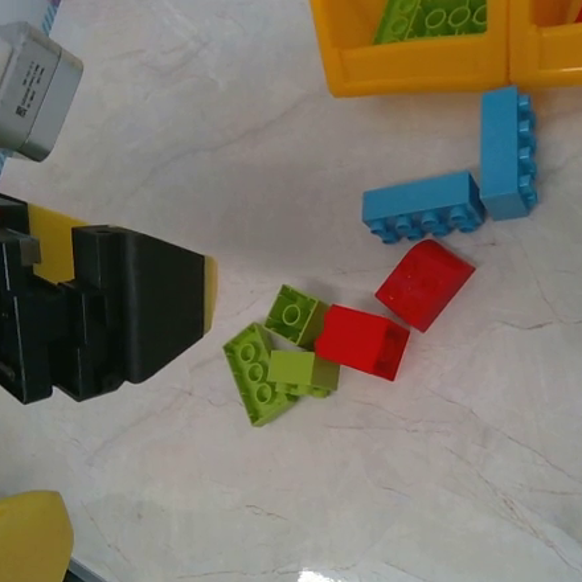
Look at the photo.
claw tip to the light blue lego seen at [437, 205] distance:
22 centimeters
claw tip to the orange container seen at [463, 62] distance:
28 centimeters
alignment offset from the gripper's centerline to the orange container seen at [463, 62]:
8 centimeters to the right and 7 centimeters up
